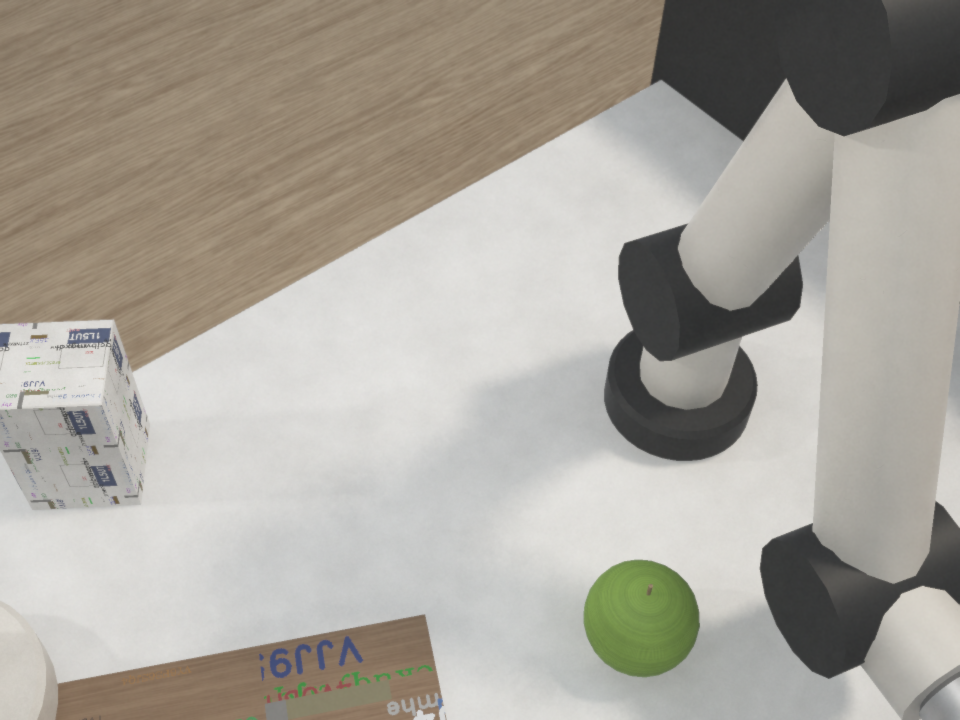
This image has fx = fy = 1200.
Checking: how far is pixel (341, 589) from my camera right now?
A) 76.6 centimeters
B) 149.2 centimeters

A

Estimate the distance between the camera and pixel (653, 468).
A) 52.5 centimeters
B) 130.1 centimeters
C) 82.6 centimeters
D) 204.8 centimeters

C

Find which of pixel (188, 325) and the box at (71, 415) lies farther from the camera.
A) the box at (71, 415)
B) pixel (188, 325)

B

